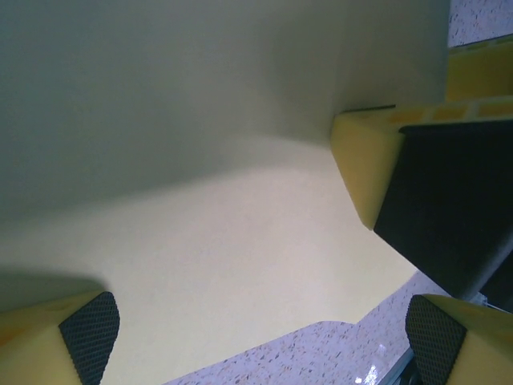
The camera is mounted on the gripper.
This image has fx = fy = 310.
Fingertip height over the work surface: 0.031 m
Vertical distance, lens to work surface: 0.087 m
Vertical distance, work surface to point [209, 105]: 0.000 m
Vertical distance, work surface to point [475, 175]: 0.067 m
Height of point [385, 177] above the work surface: 0.046 m
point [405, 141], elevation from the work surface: 0.050 m
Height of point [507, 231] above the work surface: 0.076 m
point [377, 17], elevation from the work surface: 0.000 m
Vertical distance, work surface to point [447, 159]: 0.061 m
